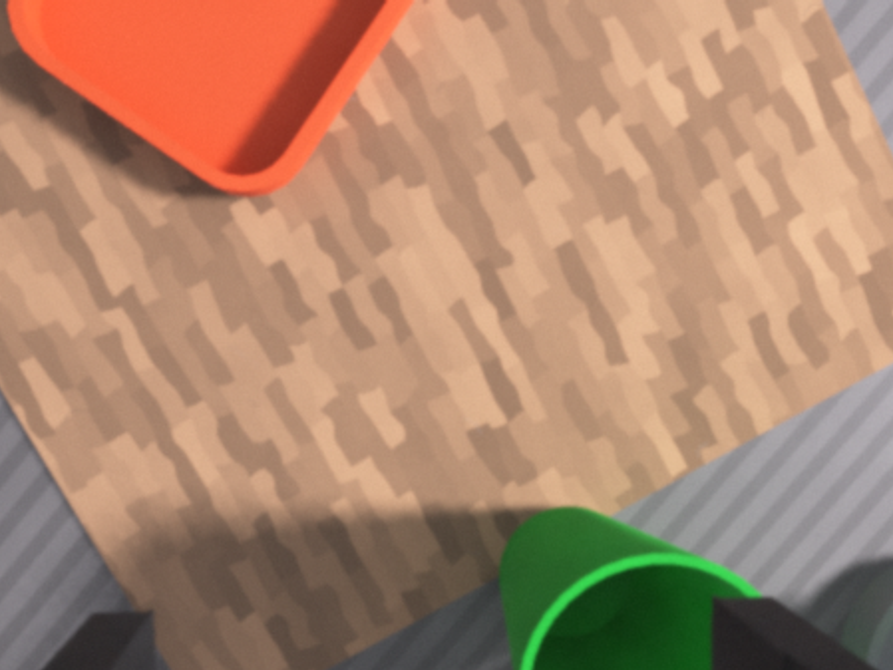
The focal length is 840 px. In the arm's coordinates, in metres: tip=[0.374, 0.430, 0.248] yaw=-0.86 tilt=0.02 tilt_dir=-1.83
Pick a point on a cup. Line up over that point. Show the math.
Cup: at (615, 643)
Going straight down, the gripper lands at: (383, 427)
Gap right in the image ≈ 0.093 m
Gap up in the image ≈ -0.088 m
Image right, in the arm's axes = (cos(yaw), sin(yaw)) = (cos(-0.86), sin(-0.86)) = (0.652, -0.758)
Image up, in the arm's axes = (-sin(yaw), cos(yaw)) = (0.758, 0.652)
Move = gap right × image right + gap up × image up = 0.093 × (0.652, -0.758) + (-0.088) × (0.758, 0.652) = (-0.006, -0.128) m
Target = tip + move = (0.374, 0.430) + (-0.006, -0.128) = (0.368, 0.302) m
Distance to move = √((-0.006)² + (-0.128)²) = 0.128 m
Lined up to begin with (within 0.02 m)? 0.128 ≥ 0.02, so no
